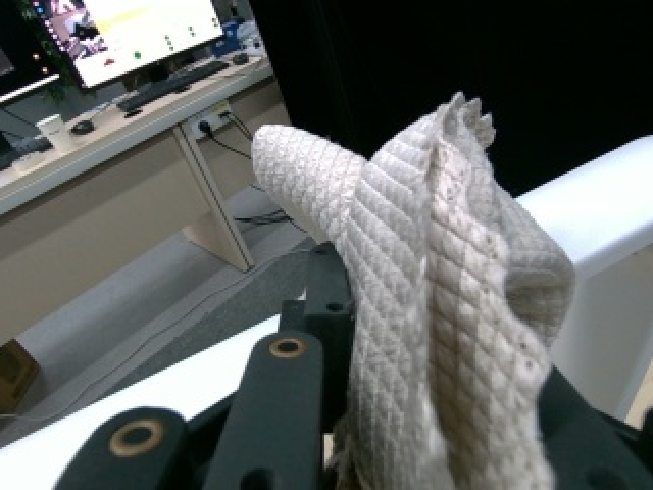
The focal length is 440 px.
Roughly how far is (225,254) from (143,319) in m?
0.438

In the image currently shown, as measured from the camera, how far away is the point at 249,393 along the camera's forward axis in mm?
65

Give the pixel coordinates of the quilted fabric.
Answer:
(441, 297)

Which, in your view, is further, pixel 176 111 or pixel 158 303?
pixel 158 303

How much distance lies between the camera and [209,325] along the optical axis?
171.4cm

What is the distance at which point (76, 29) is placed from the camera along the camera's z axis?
1608mm

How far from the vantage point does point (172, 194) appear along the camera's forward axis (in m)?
1.628

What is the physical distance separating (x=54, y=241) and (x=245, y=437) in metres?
1.594

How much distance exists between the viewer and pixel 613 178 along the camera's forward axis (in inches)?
5.48

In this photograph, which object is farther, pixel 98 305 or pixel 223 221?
pixel 98 305

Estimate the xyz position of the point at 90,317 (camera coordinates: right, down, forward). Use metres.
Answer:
(-1.076, 0.331, 2.027)

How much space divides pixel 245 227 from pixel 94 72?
0.929 m

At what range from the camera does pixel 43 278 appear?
1.423 m

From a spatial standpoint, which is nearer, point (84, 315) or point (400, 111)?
point (400, 111)

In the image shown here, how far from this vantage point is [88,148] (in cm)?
136.5

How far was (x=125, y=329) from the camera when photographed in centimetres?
186.2

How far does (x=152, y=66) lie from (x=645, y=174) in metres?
1.963

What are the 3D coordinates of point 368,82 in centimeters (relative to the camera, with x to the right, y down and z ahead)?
(13.5, -52.3, 142.5)
